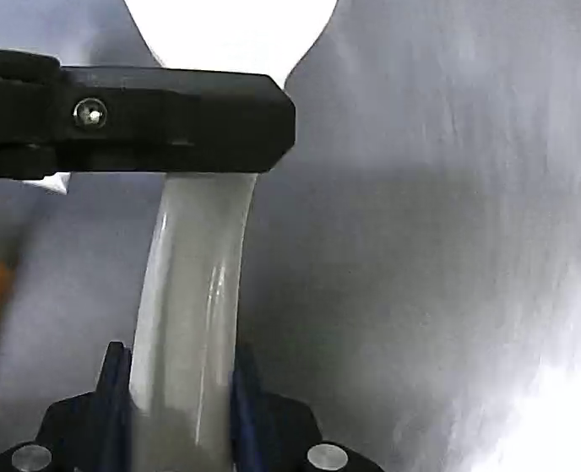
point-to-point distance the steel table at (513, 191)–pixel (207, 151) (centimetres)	11.0
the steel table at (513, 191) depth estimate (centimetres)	15.5
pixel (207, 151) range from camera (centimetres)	8.7
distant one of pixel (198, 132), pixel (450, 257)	pixel (450, 257)
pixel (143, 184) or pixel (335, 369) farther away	pixel (143, 184)
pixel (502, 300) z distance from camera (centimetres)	14.7
